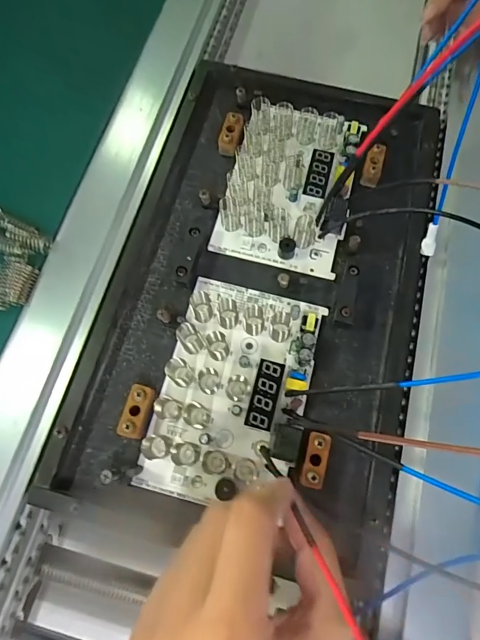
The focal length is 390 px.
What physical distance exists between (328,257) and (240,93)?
14.5 centimetres

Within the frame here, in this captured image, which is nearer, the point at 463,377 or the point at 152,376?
the point at 463,377

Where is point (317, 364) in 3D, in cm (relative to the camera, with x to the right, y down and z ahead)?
(5.0, 2.9, 25.0)

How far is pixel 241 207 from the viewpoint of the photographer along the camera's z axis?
284 mm

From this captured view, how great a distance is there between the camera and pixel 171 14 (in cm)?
46.6

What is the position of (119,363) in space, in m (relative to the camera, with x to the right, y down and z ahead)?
(-0.078, 0.028, 0.254)

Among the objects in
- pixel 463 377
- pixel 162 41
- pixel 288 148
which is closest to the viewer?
pixel 463 377

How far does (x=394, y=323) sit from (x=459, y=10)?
9.25 inches

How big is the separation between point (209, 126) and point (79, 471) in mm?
261

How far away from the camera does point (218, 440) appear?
238mm

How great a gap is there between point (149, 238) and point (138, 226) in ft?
0.044

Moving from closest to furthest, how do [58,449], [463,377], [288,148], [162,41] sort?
[463,377] → [58,449] → [288,148] → [162,41]

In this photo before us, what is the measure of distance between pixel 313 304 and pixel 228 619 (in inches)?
7.13

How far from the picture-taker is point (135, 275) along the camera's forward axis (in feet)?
0.888

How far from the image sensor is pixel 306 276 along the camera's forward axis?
0.887ft

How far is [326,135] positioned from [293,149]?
0.028m

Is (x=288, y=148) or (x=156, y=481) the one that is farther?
(x=288, y=148)

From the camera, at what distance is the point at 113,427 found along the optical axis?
24.4 cm

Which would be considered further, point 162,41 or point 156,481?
point 162,41

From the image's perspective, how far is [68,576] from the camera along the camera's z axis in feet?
0.919

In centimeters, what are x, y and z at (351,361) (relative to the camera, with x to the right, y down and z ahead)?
(7.2, 2.6, 24.9)

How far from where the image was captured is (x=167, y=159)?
1.000ft

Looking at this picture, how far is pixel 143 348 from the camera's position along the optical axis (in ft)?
0.839
